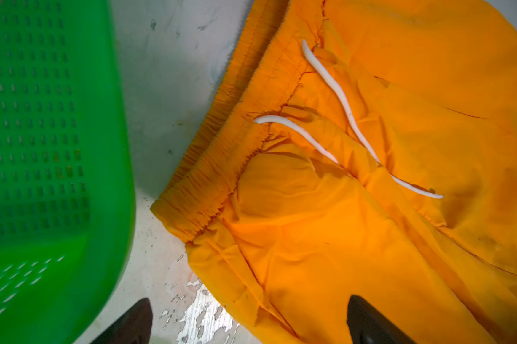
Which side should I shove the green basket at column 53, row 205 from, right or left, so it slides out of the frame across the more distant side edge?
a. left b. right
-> a.
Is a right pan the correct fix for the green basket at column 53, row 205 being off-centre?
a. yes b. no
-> b.
